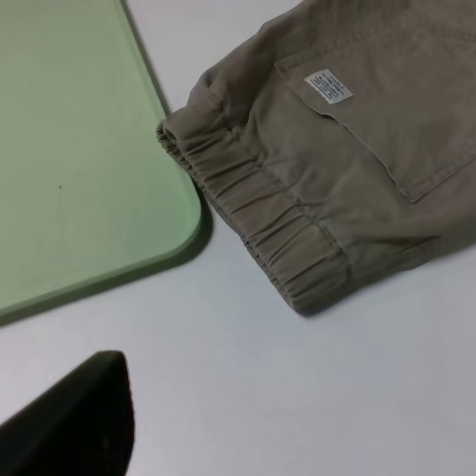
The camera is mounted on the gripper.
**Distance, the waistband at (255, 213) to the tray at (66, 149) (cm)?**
15.8 cm.

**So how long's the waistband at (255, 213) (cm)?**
16.3 cm.

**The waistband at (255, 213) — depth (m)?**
0.383 m.

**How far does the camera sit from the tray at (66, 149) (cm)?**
43.8 cm.

